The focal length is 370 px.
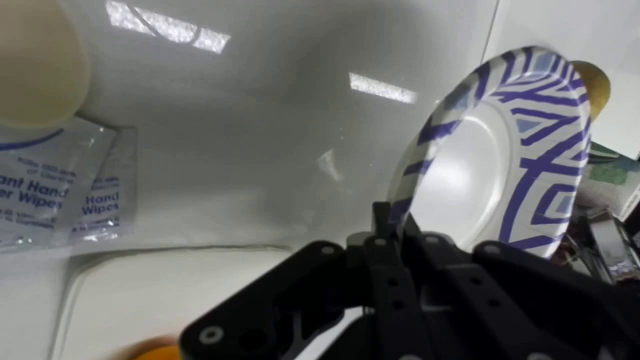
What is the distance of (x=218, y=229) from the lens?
201 millimetres

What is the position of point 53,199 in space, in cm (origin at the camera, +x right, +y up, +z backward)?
(-10.3, -0.7, -14.1)

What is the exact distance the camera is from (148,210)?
17.1cm

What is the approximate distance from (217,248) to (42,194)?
0.088m

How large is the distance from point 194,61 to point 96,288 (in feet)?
0.366

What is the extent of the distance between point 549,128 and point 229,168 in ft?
0.531

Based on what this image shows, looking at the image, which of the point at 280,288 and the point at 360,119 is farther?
the point at 360,119

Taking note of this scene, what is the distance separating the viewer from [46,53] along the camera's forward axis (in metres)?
0.117

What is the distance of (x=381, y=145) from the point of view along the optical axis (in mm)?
258

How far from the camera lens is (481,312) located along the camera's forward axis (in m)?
0.086

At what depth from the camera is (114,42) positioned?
0.134 meters

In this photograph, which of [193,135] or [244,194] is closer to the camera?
[193,135]

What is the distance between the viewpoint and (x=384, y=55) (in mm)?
221

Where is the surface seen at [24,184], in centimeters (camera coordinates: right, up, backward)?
(-10.7, -0.1, -13.2)

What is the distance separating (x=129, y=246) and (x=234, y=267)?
0.205 ft

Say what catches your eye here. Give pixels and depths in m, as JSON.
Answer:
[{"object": "bowl", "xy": [494, 155], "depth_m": 0.200}]

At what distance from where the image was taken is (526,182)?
20.2cm

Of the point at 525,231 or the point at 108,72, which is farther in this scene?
the point at 525,231
